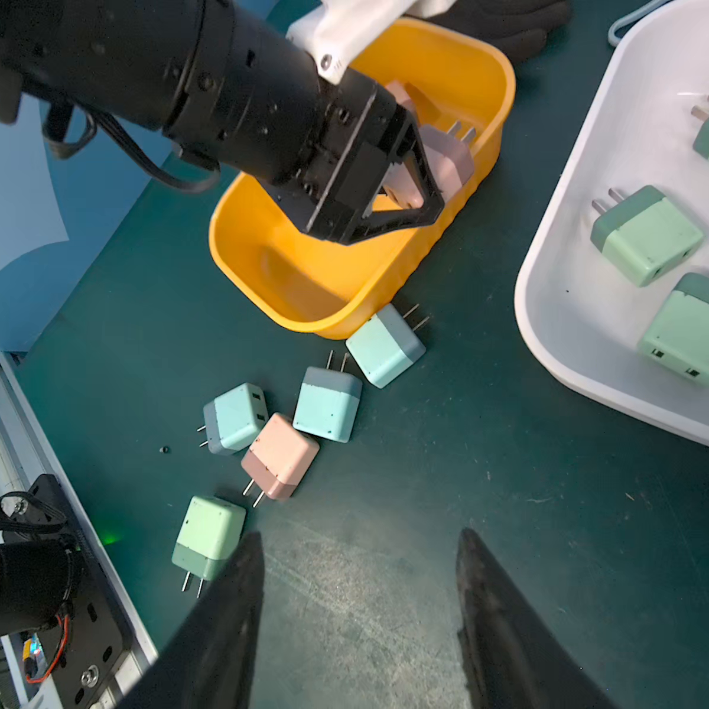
If we cropped this photo down to only its left half, would the green plug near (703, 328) still be in it?
Answer:
no
Should a stitched panorama frame go on the right or left edge to reveal more space on the side of the gripper opposite the green plug?
Answer:
left
